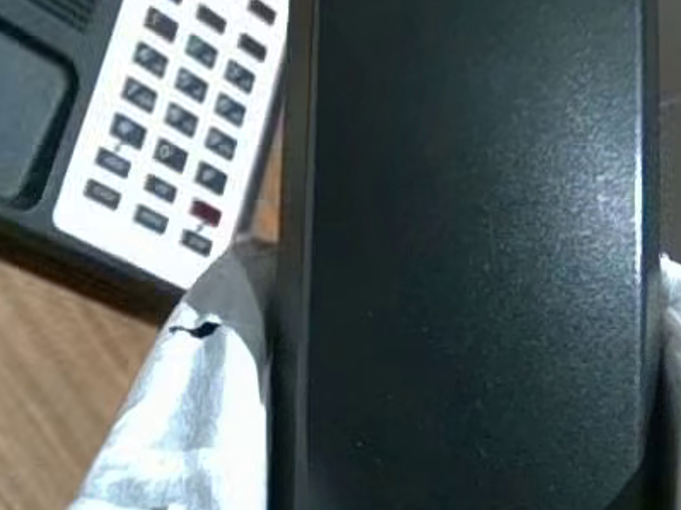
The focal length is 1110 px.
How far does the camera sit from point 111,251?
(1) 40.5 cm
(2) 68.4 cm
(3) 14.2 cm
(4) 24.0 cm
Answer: (1) 40.5 cm
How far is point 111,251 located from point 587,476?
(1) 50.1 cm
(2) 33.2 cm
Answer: (2) 33.2 cm
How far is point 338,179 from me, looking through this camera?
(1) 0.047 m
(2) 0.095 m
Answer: (2) 0.095 m
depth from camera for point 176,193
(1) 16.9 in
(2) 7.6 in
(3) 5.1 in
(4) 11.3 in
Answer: (1) 16.9 in
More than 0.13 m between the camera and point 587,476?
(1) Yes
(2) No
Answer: (2) No
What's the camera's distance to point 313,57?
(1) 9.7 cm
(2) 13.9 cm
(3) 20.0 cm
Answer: (1) 9.7 cm
